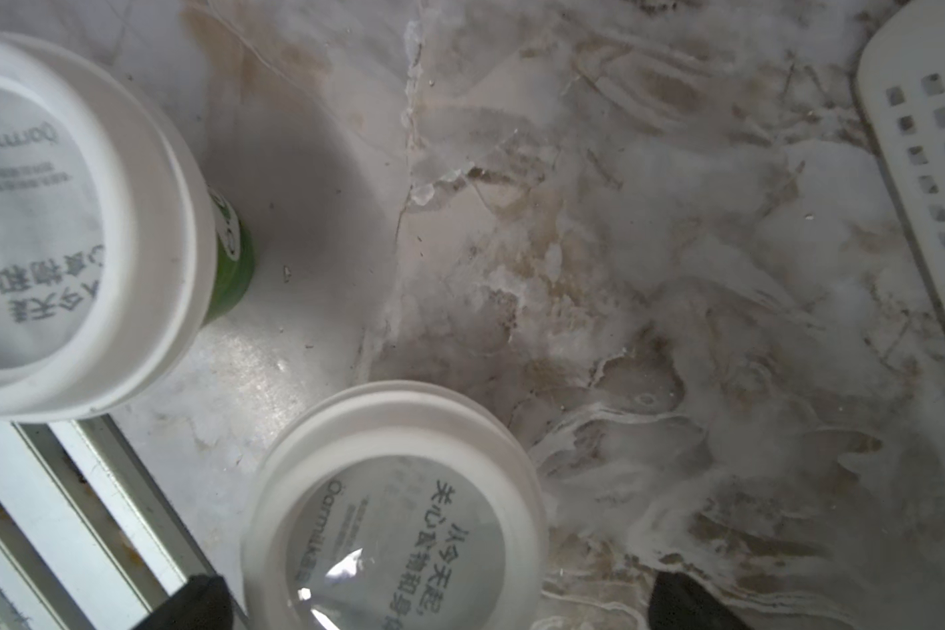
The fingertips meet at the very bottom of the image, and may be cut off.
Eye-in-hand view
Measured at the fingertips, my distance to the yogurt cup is 0.02 m.
